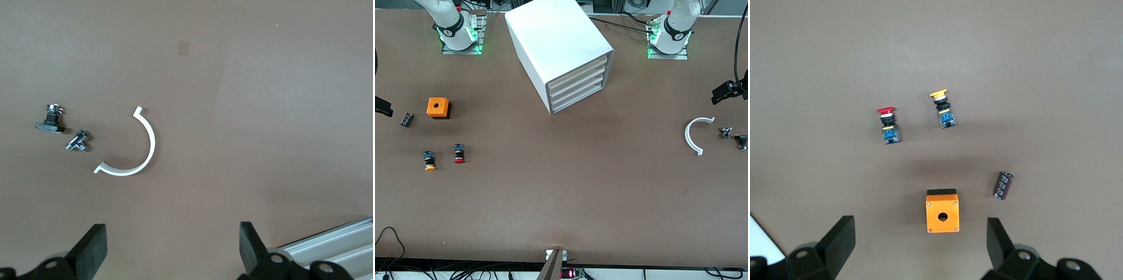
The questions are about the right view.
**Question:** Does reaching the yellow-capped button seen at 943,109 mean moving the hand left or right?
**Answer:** right

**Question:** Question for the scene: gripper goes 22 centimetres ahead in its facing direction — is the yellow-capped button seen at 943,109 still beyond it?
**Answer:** Yes.

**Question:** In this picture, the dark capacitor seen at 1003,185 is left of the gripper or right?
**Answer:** right

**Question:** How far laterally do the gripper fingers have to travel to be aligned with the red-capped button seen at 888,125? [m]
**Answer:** left: 0.093

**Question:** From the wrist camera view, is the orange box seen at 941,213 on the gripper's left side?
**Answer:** No.

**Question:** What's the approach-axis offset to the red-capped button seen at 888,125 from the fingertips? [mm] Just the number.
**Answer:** 335

